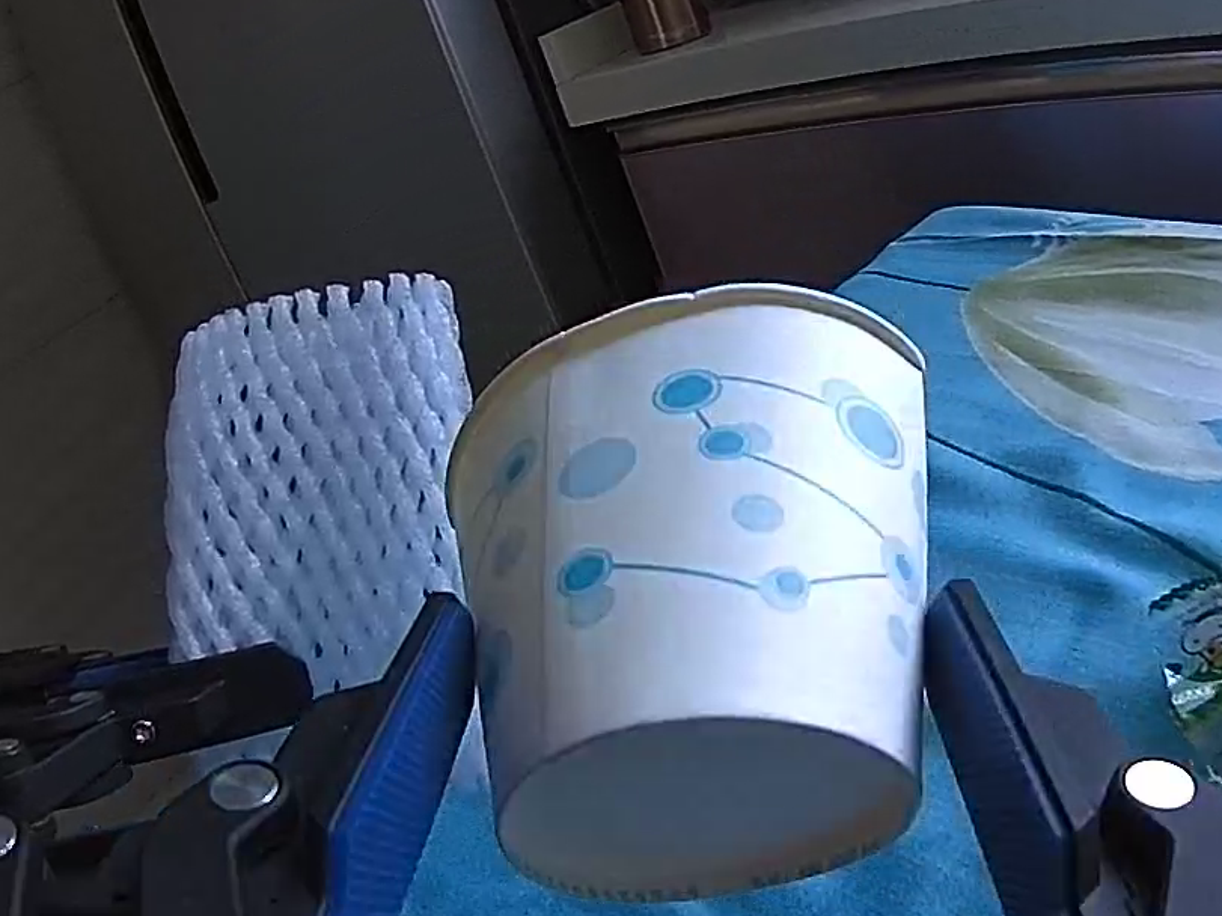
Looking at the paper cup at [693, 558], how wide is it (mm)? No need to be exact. 59 mm
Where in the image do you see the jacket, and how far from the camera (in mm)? This photo doesn't show any jacket.
